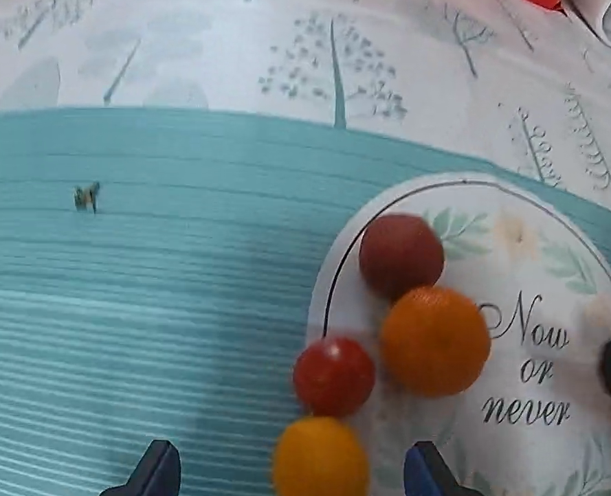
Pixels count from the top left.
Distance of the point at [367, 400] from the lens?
5.9 inches

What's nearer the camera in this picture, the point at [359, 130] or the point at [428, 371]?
The point at [428, 371]

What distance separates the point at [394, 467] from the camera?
5.5 inches

